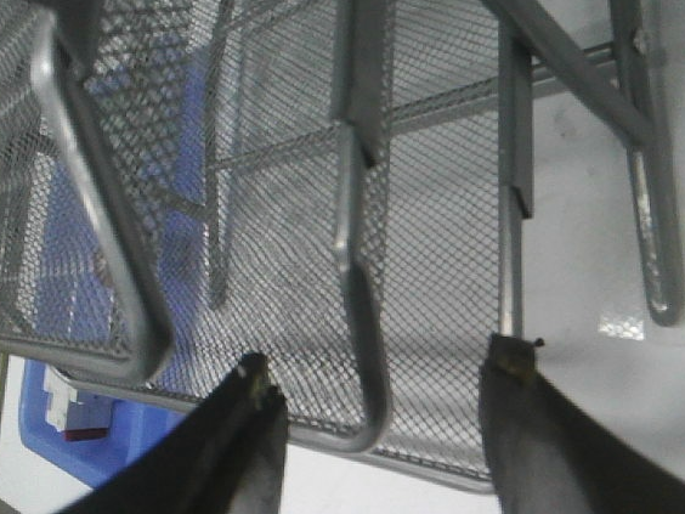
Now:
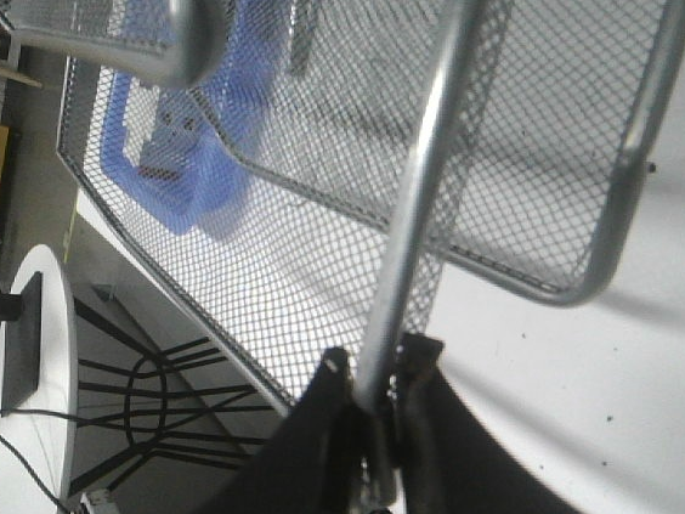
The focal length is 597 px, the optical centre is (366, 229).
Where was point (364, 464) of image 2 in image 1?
moved
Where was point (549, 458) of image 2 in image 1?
out of view
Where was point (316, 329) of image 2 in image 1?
out of view
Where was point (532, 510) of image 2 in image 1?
on the gripper
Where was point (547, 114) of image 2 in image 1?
[439, 308]
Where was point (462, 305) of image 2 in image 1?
[407, 509]
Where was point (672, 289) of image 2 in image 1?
hidden
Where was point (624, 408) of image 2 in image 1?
out of view
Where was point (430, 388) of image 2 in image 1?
on the gripper
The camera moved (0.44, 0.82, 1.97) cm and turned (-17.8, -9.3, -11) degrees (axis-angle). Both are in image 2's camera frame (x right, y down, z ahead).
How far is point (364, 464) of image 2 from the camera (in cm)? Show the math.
Match in image 1: it moved, so can't triangulate
Depth ~ 10.0 cm
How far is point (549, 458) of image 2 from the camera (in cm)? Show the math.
Match in image 1: out of view, so can't triangulate
Depth ~ 21.3 cm
